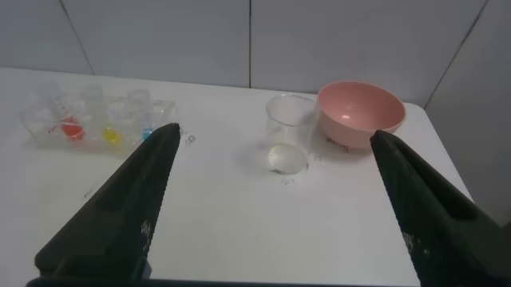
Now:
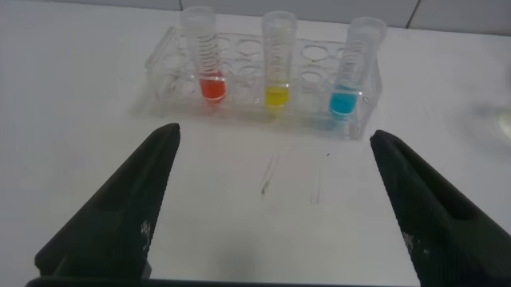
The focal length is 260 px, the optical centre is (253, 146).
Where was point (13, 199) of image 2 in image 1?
out of view
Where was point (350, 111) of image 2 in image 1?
hidden
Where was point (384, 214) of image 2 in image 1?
hidden
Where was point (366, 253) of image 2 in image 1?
hidden
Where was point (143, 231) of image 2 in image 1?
on the gripper
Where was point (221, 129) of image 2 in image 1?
[81, 156]
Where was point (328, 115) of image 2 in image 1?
hidden
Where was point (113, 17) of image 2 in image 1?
[45, 78]
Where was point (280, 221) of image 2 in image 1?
hidden
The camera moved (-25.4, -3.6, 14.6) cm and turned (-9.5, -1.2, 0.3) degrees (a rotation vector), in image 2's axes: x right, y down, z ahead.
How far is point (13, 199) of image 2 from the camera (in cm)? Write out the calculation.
Same point in image 1: out of view, so can't triangulate
Estimated depth ≈ 25.5 cm
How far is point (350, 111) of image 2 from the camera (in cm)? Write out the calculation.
Same point in image 1: hidden, so can't triangulate
Estimated depth ≈ 27.9 cm
